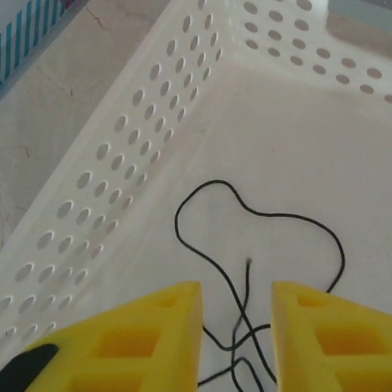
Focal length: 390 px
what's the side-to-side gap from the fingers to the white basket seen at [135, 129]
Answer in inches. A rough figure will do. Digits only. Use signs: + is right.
-2

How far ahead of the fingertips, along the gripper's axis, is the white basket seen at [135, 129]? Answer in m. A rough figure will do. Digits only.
0.11

